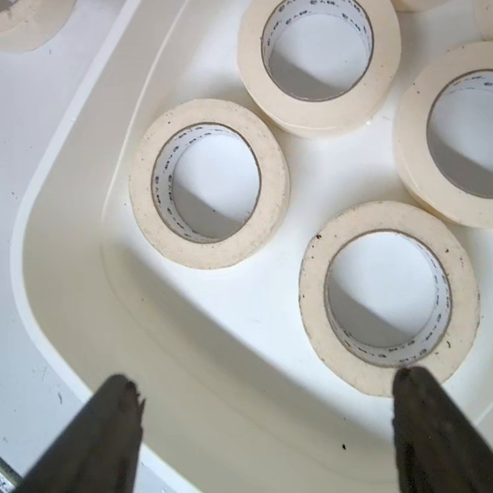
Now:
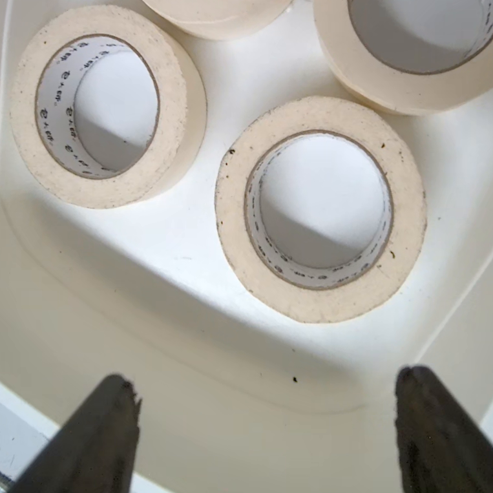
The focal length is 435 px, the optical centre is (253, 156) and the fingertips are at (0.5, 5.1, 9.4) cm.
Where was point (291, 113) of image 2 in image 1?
[371, 212]
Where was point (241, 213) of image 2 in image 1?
[321, 290]
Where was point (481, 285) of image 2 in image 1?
out of view
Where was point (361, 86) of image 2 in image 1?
[431, 199]
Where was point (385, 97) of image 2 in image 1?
[451, 211]
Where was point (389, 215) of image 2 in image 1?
[446, 310]
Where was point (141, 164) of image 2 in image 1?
[238, 236]
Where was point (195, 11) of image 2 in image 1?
[300, 118]
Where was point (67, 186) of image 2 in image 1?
[171, 245]
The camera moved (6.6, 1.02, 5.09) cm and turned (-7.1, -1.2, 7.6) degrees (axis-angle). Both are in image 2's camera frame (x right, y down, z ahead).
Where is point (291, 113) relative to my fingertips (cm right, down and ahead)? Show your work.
Match in image 1: (371, 212)
Lens distortion: small
With the camera's turn undone = (371, 212) rotated by (7.1, 1.2, -7.6) degrees = (383, 141)
Disparity in x = 383 - 291 = 92 px
Pixels from centre = 383 - 253 = 130 px
Depth = (focal length * move right - pixels from centre * move ahead) / disparity = (435 * 6.6 - 130 * 5.09) / 92 = (2871 - 661.7) / 92 = 2209.3 / 92 = 24.0 cm
Right of the camera ≈ 2.1 cm
Down from the camera ≈ -2.2 cm
From the fingertips = (right, down, depth) - fingertips = (2.1, -2.2, 24.0) - (0.5, 5.1, 9.4) = (1.6, -7.3, 14.6) cm
Would closing now pinch that exact spot? no
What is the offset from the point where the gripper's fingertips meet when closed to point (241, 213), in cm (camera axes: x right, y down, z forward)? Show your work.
Match in image 1: (321, 290)
Lens distortion: small
With the camera's turn undone = (321, 290) rotated by (7.1, 1.2, -7.6) degrees = (342, 223)
Disparity in x = 342 - 241 = 101 px
Pixels from centre = 342 - 253 = 89 px
Depth = (focal length * move right - pixels from centre * move ahead) / disparity = (435 * 6.6 - 89 * 5.09) / 101 = (2871 - 453.01) / 101 = 2417.99 / 101 = 23.9 cm
Right of the camera ≈ -0.6 cm
Down from the camera ≈ 2.9 cm
From the fingertips = (right, down, depth) - fingertips = (-0.6, 2.9, 23.9) - (0.5, 5.1, 9.4) = (-1.1, -2.2, 14.5) cm
Would closing now pinch that exact spot? no
